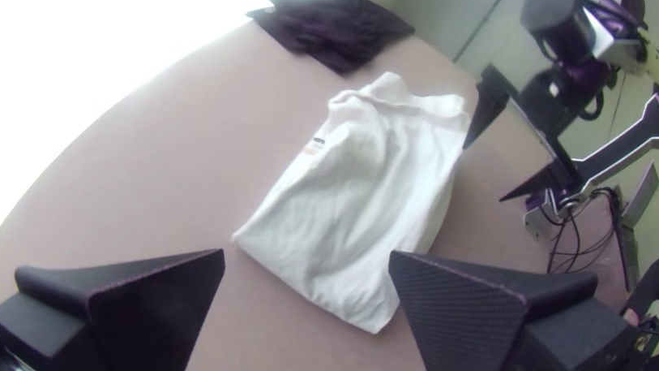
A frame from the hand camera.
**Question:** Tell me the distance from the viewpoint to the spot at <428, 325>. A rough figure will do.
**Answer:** 80 millimeters

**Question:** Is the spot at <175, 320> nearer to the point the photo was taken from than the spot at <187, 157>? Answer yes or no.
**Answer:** yes

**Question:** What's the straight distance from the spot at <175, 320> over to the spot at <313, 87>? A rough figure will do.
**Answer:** 400 millimeters

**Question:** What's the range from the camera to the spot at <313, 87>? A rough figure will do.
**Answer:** 416 millimeters

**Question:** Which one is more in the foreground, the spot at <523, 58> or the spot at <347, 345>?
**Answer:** the spot at <347, 345>

